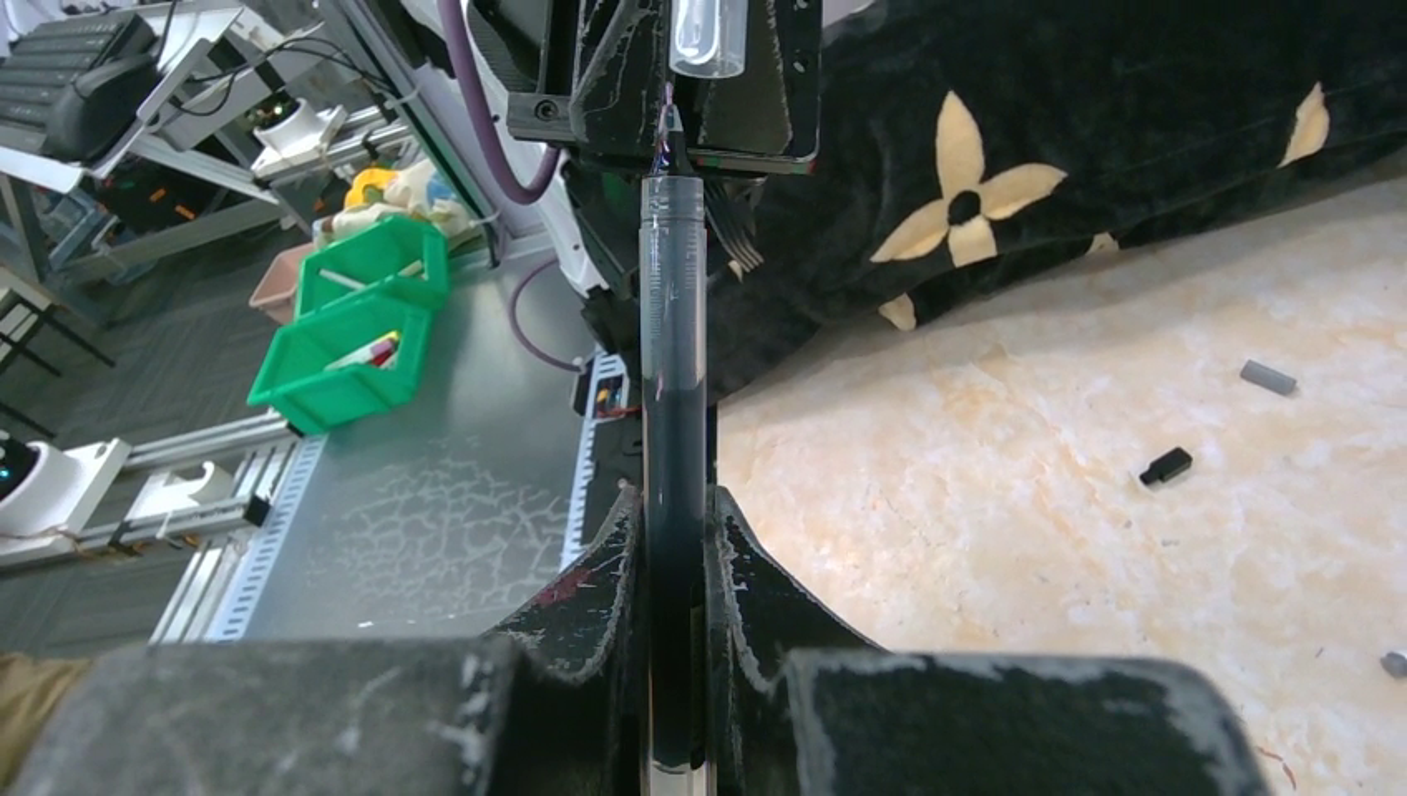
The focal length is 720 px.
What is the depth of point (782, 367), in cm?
66.7
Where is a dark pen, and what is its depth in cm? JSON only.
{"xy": [674, 330], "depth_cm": 10.5}
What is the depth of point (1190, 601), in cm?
43.7
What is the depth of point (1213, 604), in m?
0.432
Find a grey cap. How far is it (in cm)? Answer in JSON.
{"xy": [1268, 378], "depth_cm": 49.7}
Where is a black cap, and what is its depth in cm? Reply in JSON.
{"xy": [1168, 466], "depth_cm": 48.1}
